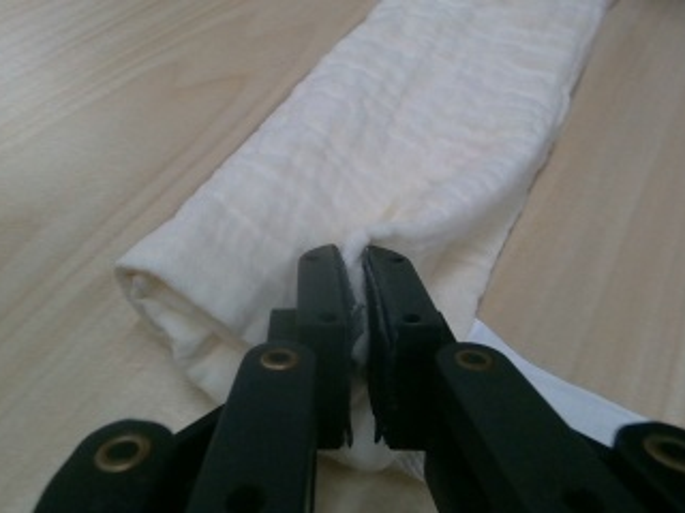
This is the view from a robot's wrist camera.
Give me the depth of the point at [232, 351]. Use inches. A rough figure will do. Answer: Somewhere near 4 in.
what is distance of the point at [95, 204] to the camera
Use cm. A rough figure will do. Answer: About 12 cm from the camera.
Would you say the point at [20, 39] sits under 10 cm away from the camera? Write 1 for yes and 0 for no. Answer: 0
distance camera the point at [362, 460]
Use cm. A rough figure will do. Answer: It's roughly 8 cm from the lens.
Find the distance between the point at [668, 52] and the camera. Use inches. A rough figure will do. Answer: 8 in or so.
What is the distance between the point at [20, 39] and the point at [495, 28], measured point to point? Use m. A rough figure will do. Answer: About 0.18 m, straight-line.
